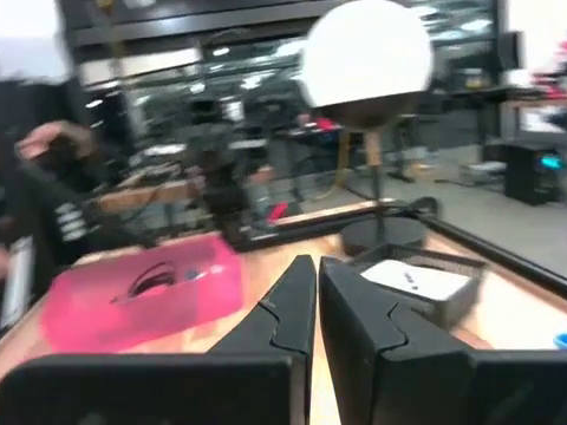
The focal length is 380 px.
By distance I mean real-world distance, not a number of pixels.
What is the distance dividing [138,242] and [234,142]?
29.0 centimetres

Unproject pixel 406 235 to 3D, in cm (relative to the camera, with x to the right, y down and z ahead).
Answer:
(20.5, 3.8, 64.1)

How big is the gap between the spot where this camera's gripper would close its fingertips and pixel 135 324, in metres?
0.443

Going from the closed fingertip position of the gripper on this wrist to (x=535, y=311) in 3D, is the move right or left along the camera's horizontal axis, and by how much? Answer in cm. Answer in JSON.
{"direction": "right", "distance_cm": 27.1}

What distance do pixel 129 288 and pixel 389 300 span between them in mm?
642

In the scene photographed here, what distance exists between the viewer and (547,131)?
11.051 feet

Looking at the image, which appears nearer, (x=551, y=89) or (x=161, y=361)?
(x=161, y=361)

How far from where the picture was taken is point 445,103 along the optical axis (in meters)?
4.717

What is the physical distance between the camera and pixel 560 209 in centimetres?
301.2

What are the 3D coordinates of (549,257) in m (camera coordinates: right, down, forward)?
(1.599, 0.273, 2.297)

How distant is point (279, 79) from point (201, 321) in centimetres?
462.3

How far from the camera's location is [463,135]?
4.768 meters

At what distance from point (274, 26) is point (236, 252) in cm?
474.7

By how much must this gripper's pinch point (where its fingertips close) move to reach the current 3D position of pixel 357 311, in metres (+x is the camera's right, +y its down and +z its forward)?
(0.003, 0.000, -0.037)

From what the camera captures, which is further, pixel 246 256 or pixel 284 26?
pixel 284 26

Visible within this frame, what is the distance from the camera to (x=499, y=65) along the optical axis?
12.303 feet

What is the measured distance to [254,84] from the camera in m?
4.749

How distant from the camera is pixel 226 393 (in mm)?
37

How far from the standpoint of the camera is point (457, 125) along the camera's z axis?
475.1 centimetres

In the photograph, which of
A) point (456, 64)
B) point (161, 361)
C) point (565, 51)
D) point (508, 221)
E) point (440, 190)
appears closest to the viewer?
point (161, 361)

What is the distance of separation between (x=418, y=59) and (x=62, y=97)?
1853 mm

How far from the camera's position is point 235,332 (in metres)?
0.065

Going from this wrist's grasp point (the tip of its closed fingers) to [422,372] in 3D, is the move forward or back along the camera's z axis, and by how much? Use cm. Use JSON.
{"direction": "back", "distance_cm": 6.3}

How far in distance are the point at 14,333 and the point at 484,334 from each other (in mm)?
637

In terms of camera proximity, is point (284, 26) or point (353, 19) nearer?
point (353, 19)

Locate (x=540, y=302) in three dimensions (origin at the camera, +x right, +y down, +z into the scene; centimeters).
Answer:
(29.6, 10.4, 44.2)

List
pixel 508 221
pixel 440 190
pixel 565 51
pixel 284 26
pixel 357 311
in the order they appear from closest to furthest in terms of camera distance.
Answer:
1. pixel 357 311
2. pixel 508 221
3. pixel 565 51
4. pixel 440 190
5. pixel 284 26
